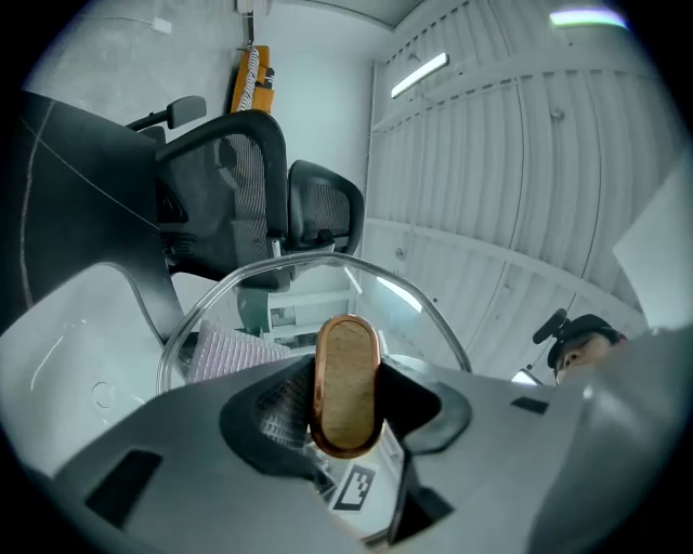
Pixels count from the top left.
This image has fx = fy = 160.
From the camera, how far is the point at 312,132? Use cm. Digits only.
240.6
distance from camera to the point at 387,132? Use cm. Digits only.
254.9
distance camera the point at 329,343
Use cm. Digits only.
8.8
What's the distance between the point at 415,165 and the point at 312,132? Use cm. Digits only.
193.9
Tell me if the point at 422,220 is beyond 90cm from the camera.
Yep
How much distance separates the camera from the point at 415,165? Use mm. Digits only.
2124
